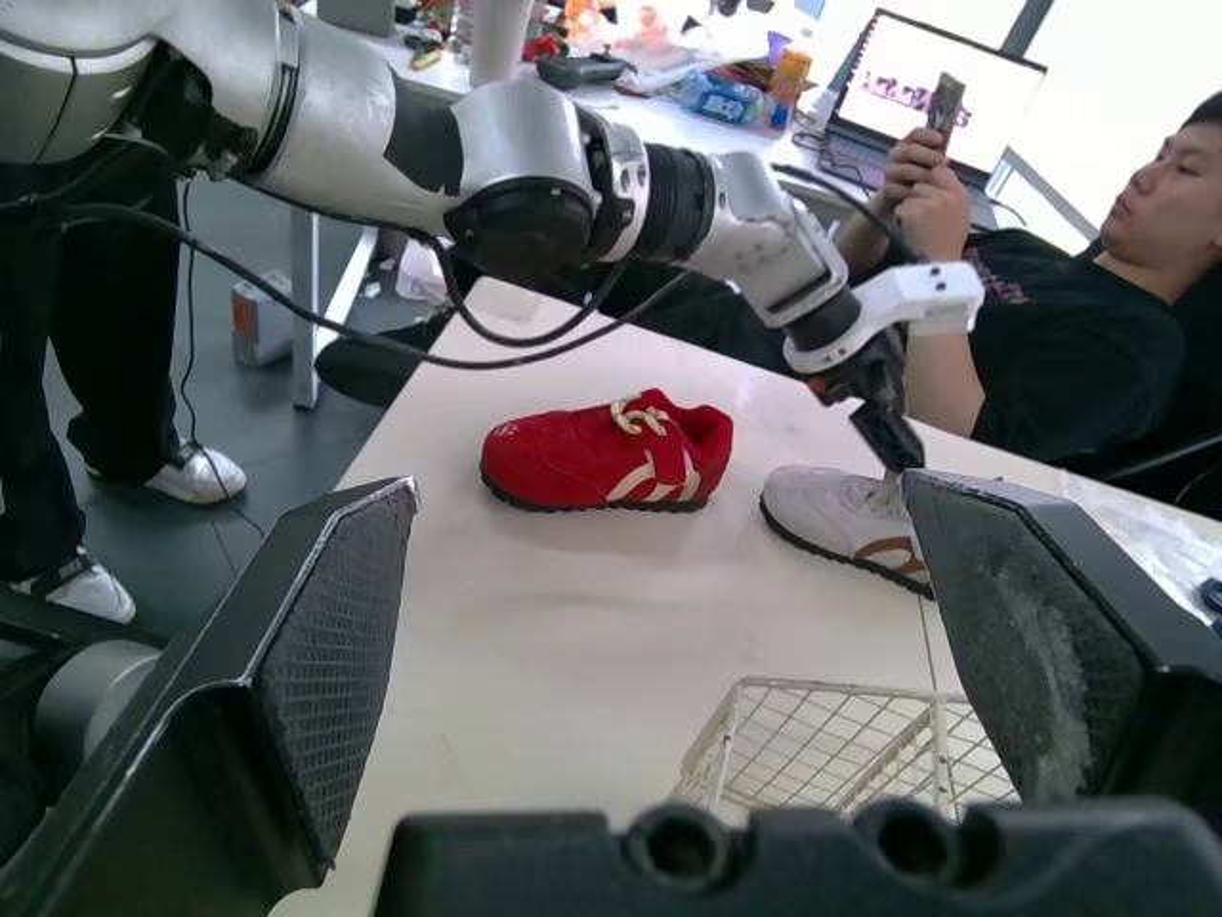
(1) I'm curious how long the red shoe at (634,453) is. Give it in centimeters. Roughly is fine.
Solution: 16 centimeters
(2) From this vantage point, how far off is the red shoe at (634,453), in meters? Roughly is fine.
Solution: 0.48 meters
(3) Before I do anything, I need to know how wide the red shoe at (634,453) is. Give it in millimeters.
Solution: 67 millimeters
